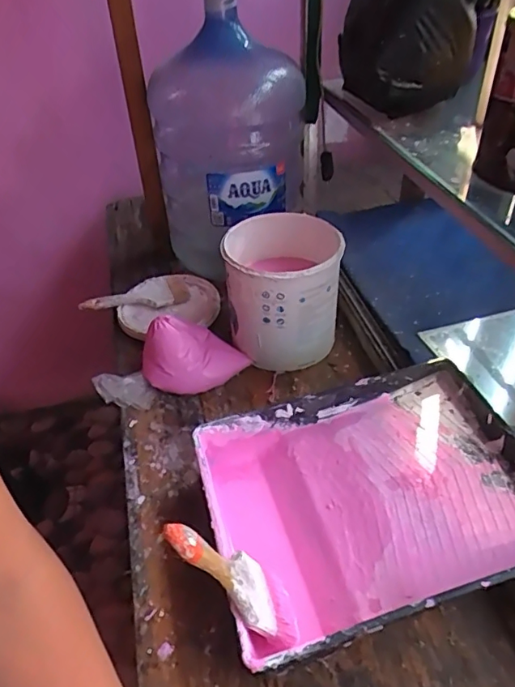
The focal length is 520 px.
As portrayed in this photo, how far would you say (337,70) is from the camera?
0.867 meters

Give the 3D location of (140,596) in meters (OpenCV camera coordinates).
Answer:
(-0.128, 0.276, 0.566)

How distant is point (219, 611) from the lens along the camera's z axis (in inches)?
21.58

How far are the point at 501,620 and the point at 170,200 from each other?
0.807 meters

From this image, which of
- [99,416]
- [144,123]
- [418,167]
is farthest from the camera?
[99,416]

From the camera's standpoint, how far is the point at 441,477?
597 mm

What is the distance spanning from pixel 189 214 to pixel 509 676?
0.799 meters

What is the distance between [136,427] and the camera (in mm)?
753

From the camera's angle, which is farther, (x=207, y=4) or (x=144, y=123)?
(x=144, y=123)

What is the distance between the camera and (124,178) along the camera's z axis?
124.2 cm

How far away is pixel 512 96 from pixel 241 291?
1.333ft

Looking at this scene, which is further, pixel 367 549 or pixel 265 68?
pixel 265 68

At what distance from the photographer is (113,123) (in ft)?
3.851

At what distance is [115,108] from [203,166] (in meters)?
0.426

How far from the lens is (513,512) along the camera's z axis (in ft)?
1.785

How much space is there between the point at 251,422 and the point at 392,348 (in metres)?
0.260

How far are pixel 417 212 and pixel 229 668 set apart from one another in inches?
34.70

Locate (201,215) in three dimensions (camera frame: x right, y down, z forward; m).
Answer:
(-0.101, -0.228, 0.927)

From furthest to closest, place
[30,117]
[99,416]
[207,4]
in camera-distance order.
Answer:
[99,416] > [30,117] > [207,4]

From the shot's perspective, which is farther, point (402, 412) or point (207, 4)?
point (207, 4)

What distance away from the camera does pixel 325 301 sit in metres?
0.769

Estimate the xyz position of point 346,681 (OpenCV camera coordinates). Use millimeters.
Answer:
(86, 324, 497)

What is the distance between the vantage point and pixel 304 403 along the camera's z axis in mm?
665
